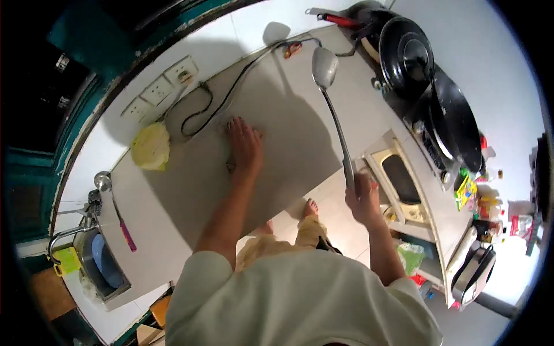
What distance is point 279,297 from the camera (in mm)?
201

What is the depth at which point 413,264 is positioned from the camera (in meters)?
0.877

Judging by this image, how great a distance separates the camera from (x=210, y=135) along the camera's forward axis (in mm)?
472

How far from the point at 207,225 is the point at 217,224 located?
2.7cm

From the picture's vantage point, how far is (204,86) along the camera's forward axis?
49.4 cm

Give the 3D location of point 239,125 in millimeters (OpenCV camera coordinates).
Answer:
(-107, -141, 465)

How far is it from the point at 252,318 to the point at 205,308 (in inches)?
2.28

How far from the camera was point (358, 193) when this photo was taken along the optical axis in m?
0.357

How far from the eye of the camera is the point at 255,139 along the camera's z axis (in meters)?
0.455

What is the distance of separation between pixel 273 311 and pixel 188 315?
10.9cm

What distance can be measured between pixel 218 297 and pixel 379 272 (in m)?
0.371

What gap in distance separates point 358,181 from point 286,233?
94.7 cm

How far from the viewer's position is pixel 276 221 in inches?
49.54

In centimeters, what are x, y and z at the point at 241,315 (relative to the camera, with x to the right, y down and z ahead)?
(-4.5, 16.9, 16.3)

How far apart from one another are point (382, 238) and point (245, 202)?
0.326m

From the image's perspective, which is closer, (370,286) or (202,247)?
(370,286)

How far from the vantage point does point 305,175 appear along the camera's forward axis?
1.598 ft

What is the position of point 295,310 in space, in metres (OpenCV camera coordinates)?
(0.022, 0.175, 0.183)

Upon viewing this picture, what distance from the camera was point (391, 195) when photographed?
934 mm
